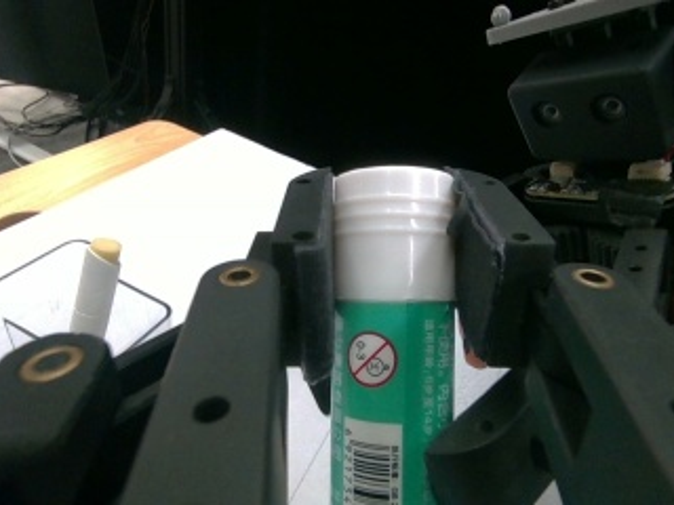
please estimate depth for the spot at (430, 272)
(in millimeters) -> ~96 mm
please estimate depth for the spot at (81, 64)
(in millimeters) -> ~1538 mm
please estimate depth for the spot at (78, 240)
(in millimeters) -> ~375 mm
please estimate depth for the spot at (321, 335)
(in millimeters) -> ~86 mm
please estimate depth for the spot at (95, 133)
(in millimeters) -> ~1660 mm
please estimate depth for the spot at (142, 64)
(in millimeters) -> ~1486 mm
